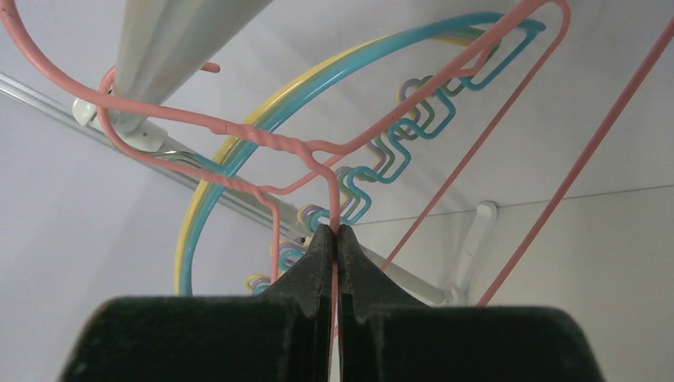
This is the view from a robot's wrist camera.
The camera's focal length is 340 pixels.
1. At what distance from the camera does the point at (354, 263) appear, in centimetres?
9.9 cm
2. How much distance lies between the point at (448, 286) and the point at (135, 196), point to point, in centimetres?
73.4 cm
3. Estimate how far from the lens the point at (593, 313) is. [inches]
17.0 in
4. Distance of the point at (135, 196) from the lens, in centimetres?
82.0 cm
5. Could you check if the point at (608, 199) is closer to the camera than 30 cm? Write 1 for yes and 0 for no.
0
